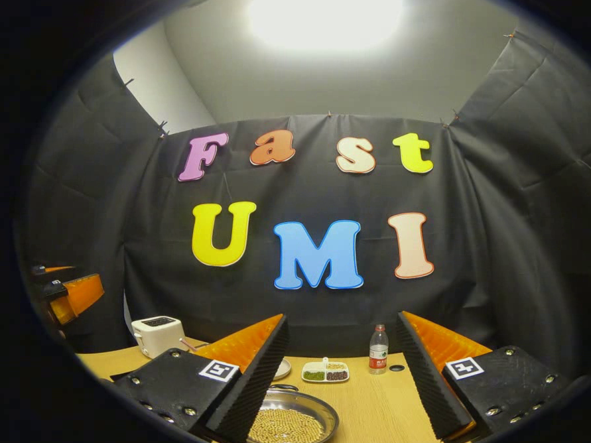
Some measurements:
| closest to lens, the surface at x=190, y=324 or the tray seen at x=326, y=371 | tray seen at x=326, y=371 |
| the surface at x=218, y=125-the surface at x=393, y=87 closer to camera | surface at x=218, y=125 |
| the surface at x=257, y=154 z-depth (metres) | 1.003 |
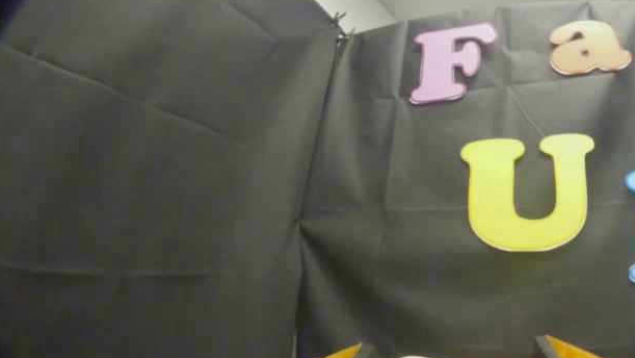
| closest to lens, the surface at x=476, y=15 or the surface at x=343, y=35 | surface at x=476, y=15 |
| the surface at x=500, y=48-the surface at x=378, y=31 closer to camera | surface at x=500, y=48 |
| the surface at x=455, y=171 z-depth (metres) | 0.843 |
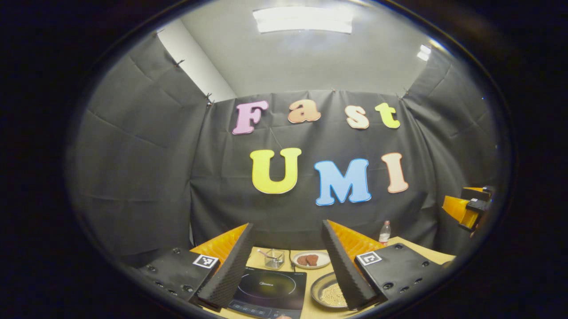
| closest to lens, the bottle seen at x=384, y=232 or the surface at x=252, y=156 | bottle seen at x=384, y=232 |
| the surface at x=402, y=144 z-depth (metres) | 0.809 |
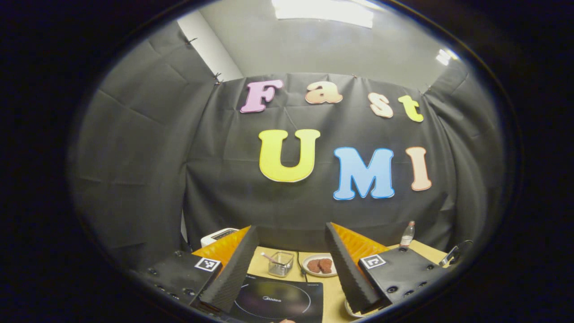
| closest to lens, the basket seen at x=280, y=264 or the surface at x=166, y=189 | basket seen at x=280, y=264 |
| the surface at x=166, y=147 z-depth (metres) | 0.633 |
